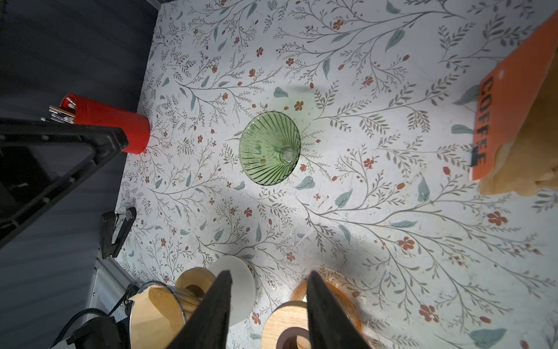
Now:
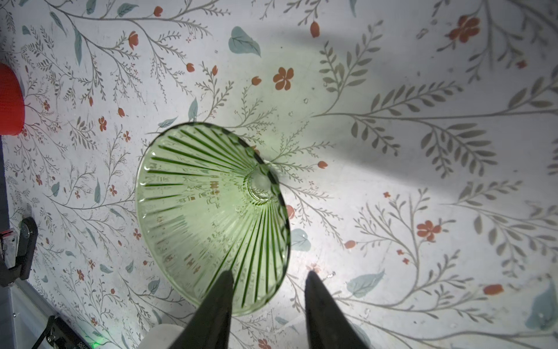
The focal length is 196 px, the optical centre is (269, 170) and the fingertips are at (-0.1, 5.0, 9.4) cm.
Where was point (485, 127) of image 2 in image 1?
[382, 114]
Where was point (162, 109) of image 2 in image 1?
[237, 127]
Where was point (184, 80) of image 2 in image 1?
[250, 112]
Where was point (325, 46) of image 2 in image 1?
[316, 91]
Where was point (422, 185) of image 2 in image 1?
[362, 143]
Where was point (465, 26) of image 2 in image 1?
[368, 79]
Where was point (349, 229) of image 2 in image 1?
[333, 170]
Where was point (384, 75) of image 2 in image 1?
[341, 99]
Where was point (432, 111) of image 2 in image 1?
[361, 111]
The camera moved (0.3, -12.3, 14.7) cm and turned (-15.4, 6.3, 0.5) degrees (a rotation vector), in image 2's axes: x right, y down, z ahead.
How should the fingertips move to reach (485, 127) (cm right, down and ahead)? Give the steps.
Same point in image 1: (382, 114)
Lens distortion: small
With the camera's turn undone = (382, 114) rotated by (15.4, -6.3, -0.5) degrees = (366, 55)
Disparity in x = 366 - 485 = -119 px
Pixels from centre = 366 - 269 = 97 px
Depth = (focal length * move right - pixels from centre * move ahead) / disparity = (196 * 0.3 - 97 * 14.7) / (-119) = (58.8 - 1425.9) / (-119) = -1367.1 / (-119) = 11.5 cm
Right of the camera = (x - centre x) * depth / focal length = (485 - 269) * 11.5 / 196 = 12.7 cm
Down from the camera = (y - centre y) * depth / focal length = (127 - 170) * 11.5 / 196 = -2.5 cm
From the fingertips = (right, down, depth) - fingertips = (12.7, -2.5, 11.5) - (-0.1, 5.0, 9.4) = (12.8, -7.5, 2.1) cm
If I closed now, would that point be between the fingertips? no
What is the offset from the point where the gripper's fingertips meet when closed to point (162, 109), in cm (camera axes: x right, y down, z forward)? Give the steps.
Same point in image 1: (237, 127)
Lens distortion: small
With the camera's turn undone = (237, 127) rotated by (15.4, -6.3, -0.5) degrees = (209, 65)
Disparity in x = 209 - 162 = 47 px
Pixels from centre = 209 - 269 = -60 px
Depth = (focal length * move right - pixels from centre * move ahead) / disparity = (196 * 0.3 - (-60) * 14.7) / 47 = (58.8 - (-882)) / 47 = 940.8 / 47 = 20.0 cm
Right of the camera ≈ -10.9 cm
Down from the camera ≈ -5.8 cm
From the fingertips = (right, down, depth) - fingertips = (-10.9, -5.8, 20.0) - (-0.1, 5.0, 9.4) = (-10.8, -10.8, 10.6) cm
If I closed now, would that point be between the fingertips? no
